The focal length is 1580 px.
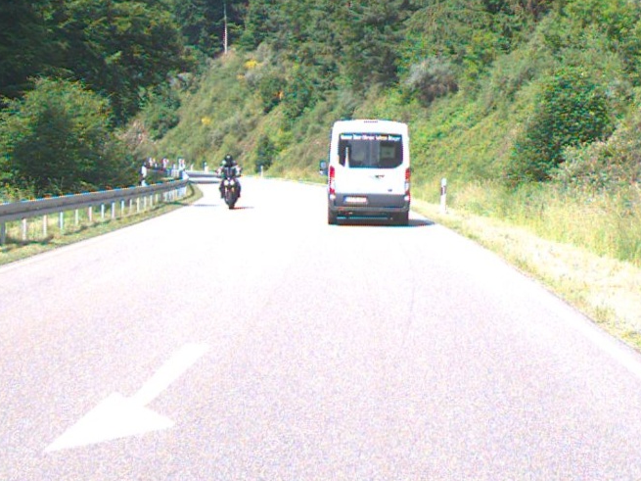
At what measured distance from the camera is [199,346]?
13.3 metres

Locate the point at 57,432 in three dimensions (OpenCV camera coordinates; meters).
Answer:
(-1.49, 1.04, 9.20)

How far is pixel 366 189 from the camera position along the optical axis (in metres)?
37.4

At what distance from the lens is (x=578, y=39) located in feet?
214

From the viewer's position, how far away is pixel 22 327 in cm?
1481

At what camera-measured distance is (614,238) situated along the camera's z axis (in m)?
27.9

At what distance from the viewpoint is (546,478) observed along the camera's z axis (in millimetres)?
7891

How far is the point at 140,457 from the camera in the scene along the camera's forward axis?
8.39 metres

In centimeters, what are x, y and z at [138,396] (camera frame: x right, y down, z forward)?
(-119, 97, 1050)

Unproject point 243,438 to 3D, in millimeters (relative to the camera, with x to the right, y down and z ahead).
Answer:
(-424, 1045, 8890)

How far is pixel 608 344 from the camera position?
13.5m

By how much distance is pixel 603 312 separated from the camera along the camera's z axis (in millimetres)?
16516
